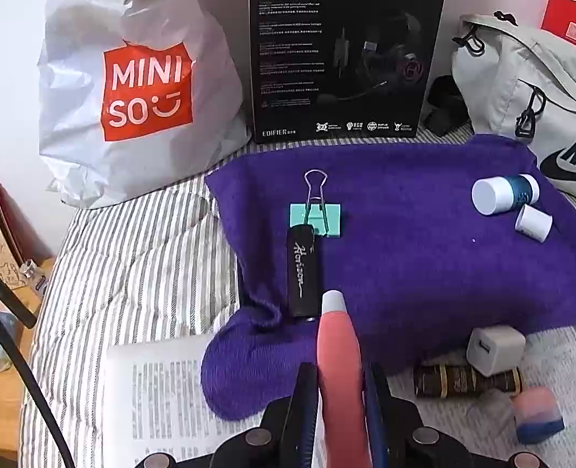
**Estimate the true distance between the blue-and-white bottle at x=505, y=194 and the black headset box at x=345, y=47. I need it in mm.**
Close to 228 mm.

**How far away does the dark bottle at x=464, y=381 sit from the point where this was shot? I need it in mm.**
Roughly 172 mm from the viewpoint.

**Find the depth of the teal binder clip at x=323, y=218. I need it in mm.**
272 mm.

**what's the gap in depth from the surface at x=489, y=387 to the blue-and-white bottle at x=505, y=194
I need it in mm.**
The gap is 103 mm.

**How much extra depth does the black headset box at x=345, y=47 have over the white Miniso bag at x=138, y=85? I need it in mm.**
Looks like 75 mm.

